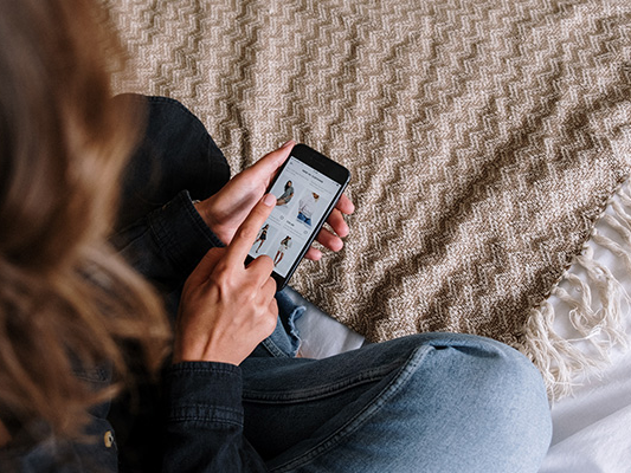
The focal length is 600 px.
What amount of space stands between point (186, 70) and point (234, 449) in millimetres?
680

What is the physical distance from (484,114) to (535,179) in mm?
136

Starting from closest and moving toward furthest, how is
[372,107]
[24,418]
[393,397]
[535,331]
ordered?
[24,418] < [393,397] < [535,331] < [372,107]

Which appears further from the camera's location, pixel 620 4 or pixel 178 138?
pixel 620 4

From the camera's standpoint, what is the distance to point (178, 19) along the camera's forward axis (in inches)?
41.9

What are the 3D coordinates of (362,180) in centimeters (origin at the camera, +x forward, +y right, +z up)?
(87, 7, 8)

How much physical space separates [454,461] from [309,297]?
32cm

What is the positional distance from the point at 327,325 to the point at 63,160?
56 cm

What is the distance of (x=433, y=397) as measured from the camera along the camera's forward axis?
576 mm

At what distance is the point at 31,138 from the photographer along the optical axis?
0.28m

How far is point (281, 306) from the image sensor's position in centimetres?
79

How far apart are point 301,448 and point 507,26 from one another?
0.74 meters

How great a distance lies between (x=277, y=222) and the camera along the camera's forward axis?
0.74 metres

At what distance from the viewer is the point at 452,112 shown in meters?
0.90

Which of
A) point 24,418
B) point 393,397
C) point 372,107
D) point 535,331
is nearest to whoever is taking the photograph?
point 24,418

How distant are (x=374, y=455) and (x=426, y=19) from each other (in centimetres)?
73

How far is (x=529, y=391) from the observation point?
1.99 ft

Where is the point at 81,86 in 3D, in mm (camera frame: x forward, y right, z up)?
(297, -115, 74)

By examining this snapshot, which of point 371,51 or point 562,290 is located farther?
point 371,51

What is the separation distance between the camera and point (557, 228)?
80cm

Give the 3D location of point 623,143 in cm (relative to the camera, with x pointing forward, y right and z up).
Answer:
(82, 42, 13)

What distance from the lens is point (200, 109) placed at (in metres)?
0.97

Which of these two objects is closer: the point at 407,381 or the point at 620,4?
the point at 407,381
